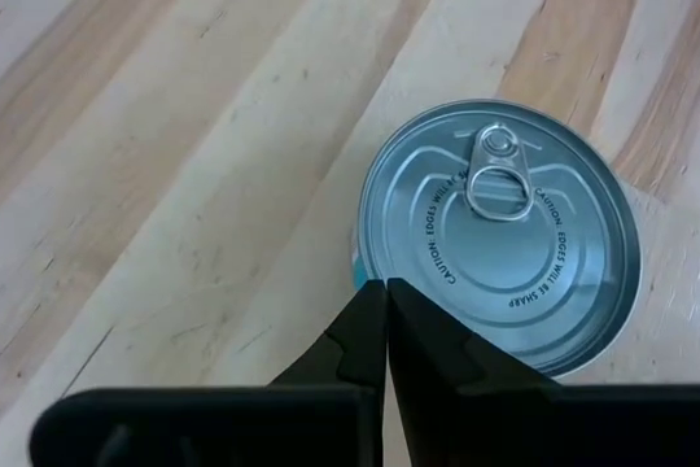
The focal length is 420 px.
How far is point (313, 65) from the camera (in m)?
0.171
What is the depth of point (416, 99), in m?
0.171
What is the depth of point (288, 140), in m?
0.159
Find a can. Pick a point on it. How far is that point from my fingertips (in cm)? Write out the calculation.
Where the fingertips would meet: at (395, 303), depth: about 10.9 cm
Can: at (495, 222), depth: about 12.6 cm
Ahead = object depth - fingertip depth = 12.6 - 10.9 = 1.7 cm
Right of the fingertips: about 3.2 cm
Down from the fingertips: about -2.1 cm
Total distance = sqrt(ahead^2 + right^2 + down^2) = sqrt(1.7^2 + 3.2^2 + (-2.1)^2) = 4.2 cm
